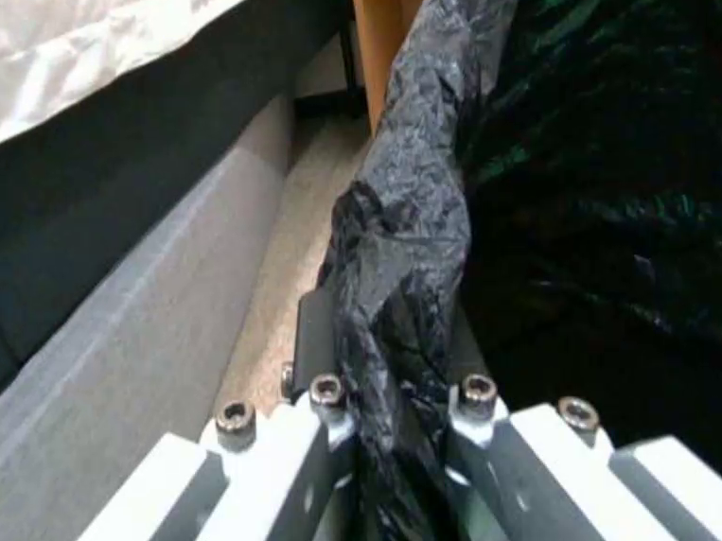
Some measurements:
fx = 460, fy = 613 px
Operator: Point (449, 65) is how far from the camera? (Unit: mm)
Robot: about 132 millimeters
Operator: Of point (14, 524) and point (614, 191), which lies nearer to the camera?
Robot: point (614, 191)
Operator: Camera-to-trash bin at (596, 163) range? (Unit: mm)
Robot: about 201 millimeters
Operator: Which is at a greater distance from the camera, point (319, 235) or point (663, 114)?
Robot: point (319, 235)
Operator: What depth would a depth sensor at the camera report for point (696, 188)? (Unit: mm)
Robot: about 197 millimeters
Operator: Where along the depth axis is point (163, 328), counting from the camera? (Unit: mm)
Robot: about 466 millimeters
